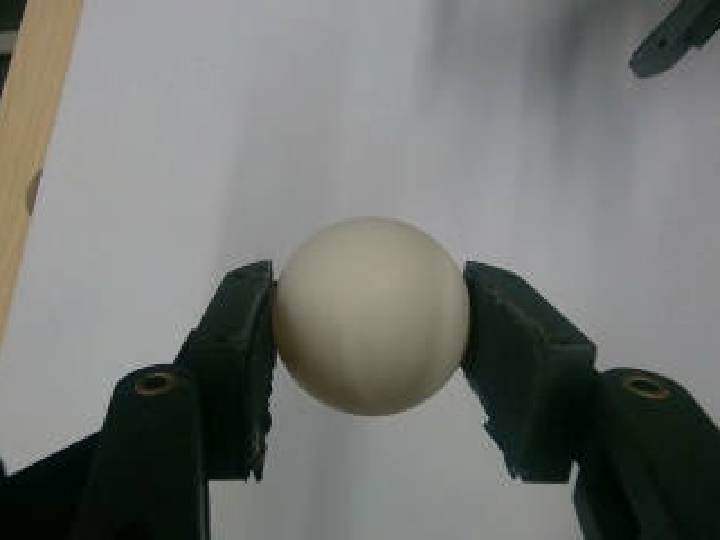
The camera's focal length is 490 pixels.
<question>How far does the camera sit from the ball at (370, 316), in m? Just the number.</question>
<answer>0.077</answer>
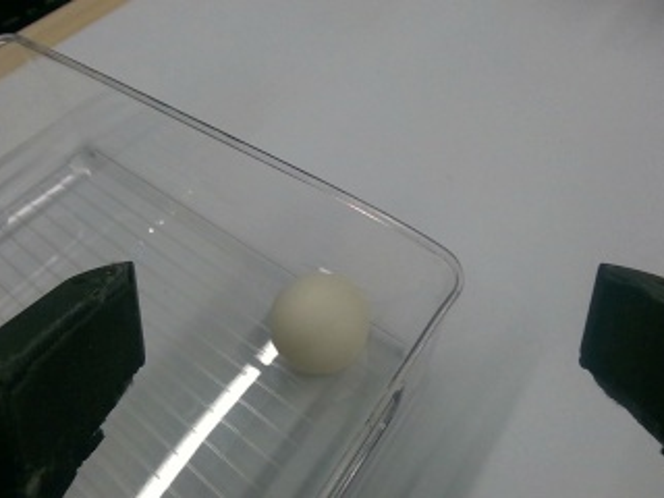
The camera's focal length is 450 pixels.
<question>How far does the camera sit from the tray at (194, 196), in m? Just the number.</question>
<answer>0.267</answer>
